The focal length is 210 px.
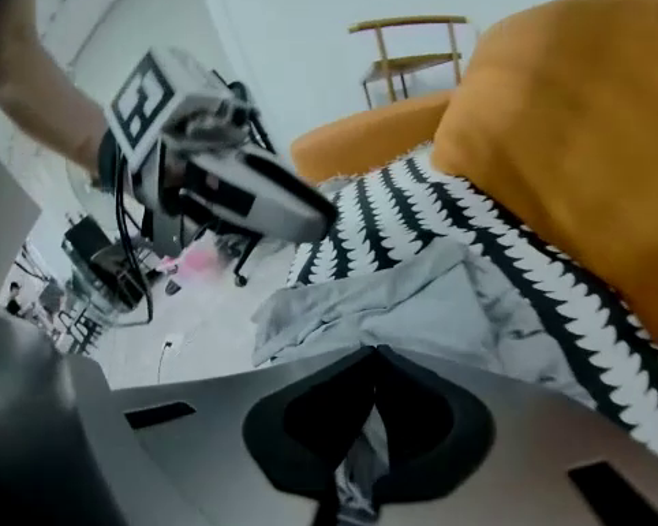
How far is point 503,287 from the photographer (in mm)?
162

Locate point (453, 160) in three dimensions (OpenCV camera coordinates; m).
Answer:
(0.204, -0.172, 0.278)

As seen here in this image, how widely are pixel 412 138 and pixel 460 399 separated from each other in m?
0.58

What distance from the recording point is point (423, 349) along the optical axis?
0.16 metres

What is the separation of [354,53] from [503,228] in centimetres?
139.7

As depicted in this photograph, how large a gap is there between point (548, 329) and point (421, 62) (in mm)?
814

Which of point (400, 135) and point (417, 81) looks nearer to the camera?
point (400, 135)

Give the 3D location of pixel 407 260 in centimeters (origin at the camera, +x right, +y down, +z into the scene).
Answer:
(9.5, -0.2, 24.0)

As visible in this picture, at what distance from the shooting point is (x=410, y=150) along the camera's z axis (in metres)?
0.48

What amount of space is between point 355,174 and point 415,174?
20.2cm

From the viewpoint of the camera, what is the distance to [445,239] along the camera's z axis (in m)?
0.22

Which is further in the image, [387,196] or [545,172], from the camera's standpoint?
[387,196]

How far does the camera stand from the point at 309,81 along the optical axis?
1.05 metres

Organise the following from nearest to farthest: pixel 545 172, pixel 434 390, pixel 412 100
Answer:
pixel 434 390 < pixel 545 172 < pixel 412 100

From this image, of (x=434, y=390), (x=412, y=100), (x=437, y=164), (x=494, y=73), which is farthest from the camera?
(x=412, y=100)

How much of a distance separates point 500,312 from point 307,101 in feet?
4.95

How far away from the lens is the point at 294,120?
123.3cm

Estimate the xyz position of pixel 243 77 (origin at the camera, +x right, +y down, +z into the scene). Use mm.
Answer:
(-634, -1194, 1062)

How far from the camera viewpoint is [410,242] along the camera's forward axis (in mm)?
256

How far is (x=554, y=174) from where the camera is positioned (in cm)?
11.7

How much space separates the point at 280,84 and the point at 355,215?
132.7cm

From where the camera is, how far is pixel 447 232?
9.77 inches

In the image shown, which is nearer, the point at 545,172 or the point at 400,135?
the point at 545,172
